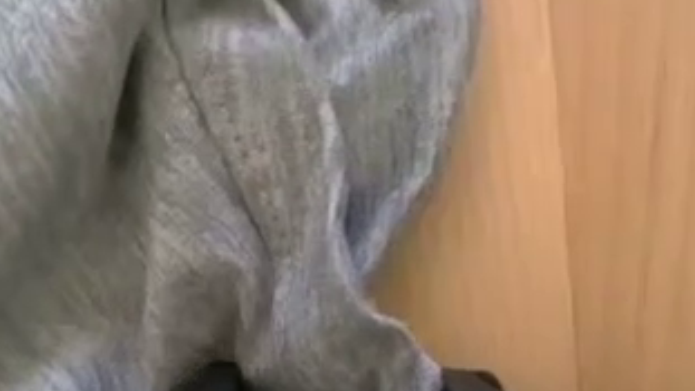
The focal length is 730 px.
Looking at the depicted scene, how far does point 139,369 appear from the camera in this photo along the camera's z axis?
9.9 centimetres

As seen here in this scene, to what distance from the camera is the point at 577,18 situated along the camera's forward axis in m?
0.11

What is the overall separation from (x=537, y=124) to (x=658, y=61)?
17 mm

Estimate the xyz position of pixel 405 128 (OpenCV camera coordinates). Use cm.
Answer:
(0.8, -0.9, 10.4)

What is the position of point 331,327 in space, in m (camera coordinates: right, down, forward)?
(-0.002, 0.017, 0.094)

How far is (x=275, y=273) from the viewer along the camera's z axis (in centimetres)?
9.7

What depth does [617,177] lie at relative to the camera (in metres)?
0.11

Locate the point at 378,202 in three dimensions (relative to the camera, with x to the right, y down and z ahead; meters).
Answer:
(0.004, 0.001, 0.104)

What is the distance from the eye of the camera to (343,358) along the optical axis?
94 mm

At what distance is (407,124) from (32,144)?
5.2 cm

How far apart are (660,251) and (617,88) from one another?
0.076 feet

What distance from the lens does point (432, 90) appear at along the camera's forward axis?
0.345ft

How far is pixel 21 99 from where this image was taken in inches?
3.70

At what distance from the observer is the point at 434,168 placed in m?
0.10

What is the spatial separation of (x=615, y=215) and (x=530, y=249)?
0.040ft

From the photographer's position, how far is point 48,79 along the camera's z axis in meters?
0.10

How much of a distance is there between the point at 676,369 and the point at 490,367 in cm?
2.4

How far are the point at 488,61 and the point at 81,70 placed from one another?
58mm
